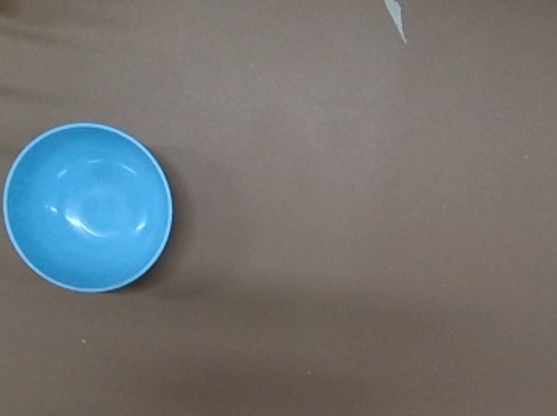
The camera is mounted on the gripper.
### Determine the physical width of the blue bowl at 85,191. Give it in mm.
around 134 millimeters

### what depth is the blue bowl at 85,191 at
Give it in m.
around 0.524 meters

